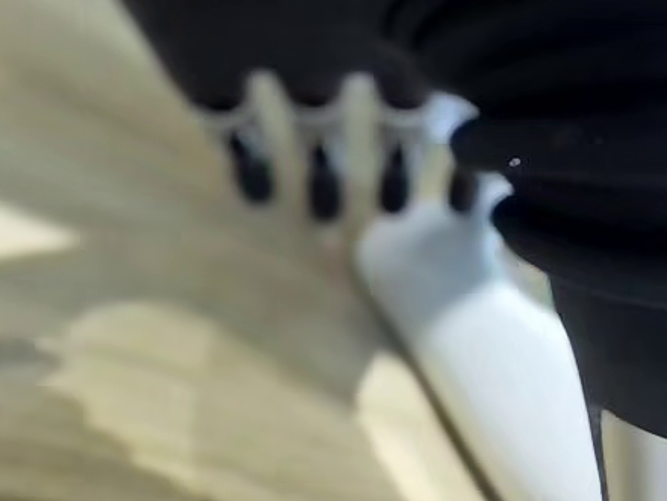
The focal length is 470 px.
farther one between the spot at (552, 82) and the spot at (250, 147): the spot at (250, 147)
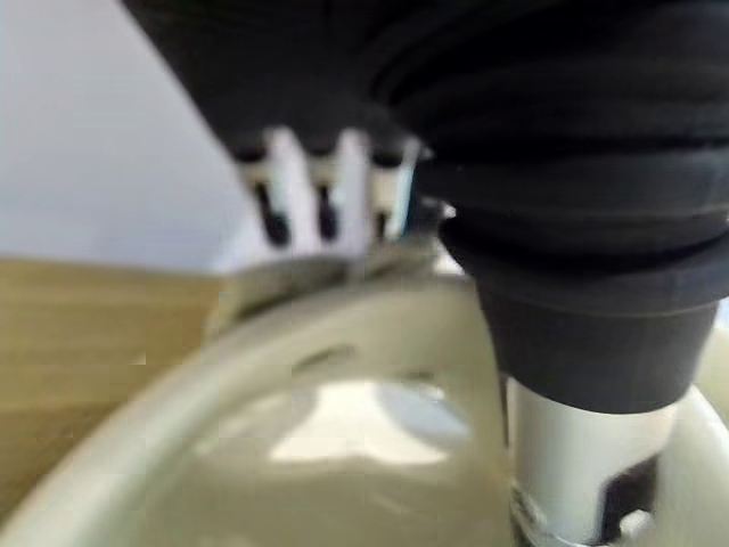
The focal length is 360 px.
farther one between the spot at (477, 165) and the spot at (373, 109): the spot at (373, 109)
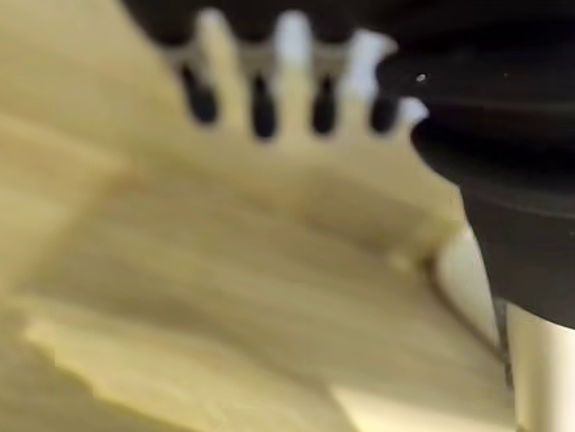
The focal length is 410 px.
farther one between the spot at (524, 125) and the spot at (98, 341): the spot at (98, 341)
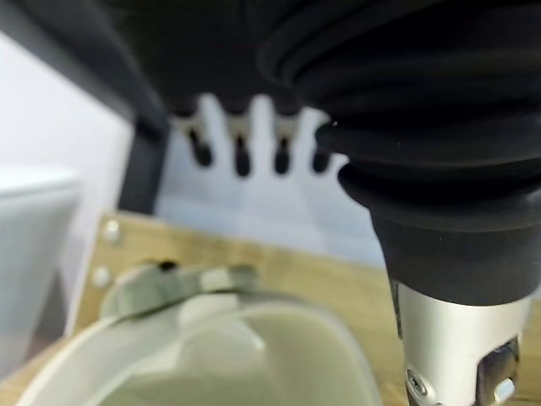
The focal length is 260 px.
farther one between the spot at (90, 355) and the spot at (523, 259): the spot at (90, 355)
